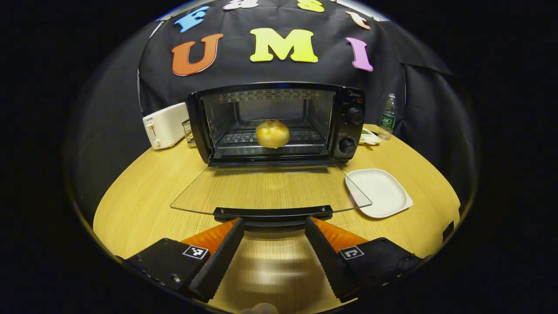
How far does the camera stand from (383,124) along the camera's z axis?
0.397 meters

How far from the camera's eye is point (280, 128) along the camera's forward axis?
249 millimetres

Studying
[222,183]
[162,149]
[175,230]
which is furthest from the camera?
[162,149]

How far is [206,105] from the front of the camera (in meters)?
0.224

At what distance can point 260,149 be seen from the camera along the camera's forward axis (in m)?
0.279

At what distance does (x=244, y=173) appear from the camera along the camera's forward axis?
0.282 m

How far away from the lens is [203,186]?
0.248 m

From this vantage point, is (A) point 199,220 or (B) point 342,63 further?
(B) point 342,63

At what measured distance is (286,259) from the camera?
130mm

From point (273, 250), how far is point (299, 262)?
0.038 m

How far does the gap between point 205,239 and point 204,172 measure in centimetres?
23.4

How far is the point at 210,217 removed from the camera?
0.186 m

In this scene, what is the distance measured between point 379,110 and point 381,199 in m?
0.749

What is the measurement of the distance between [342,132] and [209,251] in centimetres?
27.4

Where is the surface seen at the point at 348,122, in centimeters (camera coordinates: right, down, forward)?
(13.0, -7.8, 22.3)

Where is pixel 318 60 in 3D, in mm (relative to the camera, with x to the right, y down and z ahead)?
(199, -536, 480)

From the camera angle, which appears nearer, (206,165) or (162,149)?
(206,165)

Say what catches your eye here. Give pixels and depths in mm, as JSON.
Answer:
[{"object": "open oven", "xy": [279, 124], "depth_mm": 255}]
